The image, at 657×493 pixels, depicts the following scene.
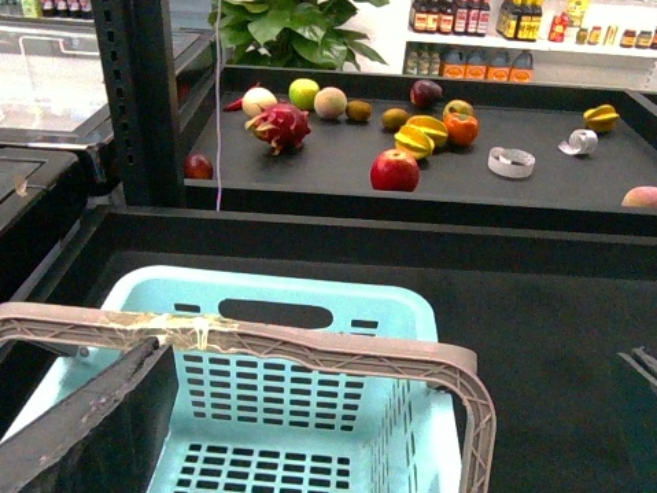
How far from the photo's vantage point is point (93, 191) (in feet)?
2.807

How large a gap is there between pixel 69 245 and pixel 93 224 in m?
0.056

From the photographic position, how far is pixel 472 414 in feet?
0.904

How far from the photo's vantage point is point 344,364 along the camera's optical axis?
277 mm

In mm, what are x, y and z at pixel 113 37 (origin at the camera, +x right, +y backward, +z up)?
(-289, -743, 280)

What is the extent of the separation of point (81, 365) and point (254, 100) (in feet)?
3.281

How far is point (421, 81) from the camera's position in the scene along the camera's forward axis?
60.28 inches

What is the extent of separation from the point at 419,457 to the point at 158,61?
2.126 ft

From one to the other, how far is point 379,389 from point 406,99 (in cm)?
119.3

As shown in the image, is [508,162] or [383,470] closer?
[383,470]

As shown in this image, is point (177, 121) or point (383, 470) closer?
point (383, 470)

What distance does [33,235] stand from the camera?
27.69 inches

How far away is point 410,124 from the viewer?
1.285 metres

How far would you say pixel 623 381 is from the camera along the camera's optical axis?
97mm

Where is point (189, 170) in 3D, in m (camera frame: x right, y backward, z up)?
(-0.262, -1.046, 0.142)

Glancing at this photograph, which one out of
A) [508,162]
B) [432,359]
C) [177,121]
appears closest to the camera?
[432,359]

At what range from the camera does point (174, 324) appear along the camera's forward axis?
11.02 inches

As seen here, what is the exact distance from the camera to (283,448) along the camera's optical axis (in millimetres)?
585

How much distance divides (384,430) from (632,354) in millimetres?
449

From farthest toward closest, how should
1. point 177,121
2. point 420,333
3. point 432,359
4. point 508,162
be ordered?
point 508,162 > point 177,121 > point 420,333 > point 432,359

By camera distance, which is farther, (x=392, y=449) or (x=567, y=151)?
(x=567, y=151)

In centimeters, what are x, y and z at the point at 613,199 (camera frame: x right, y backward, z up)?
(60.3, -114.2, 9.8)

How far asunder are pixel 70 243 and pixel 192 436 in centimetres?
34.6
